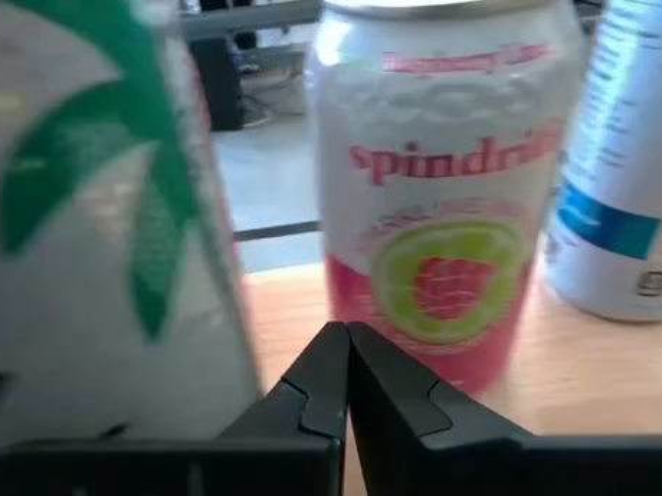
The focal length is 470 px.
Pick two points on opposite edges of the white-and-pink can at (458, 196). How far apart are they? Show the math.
Real size ≈ 5.5 cm
Edges: (318, 196), (547, 196)
Size in the image = 547 - 318 = 229 px
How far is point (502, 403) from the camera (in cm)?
15.5
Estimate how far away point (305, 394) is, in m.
0.069
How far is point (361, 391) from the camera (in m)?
0.086
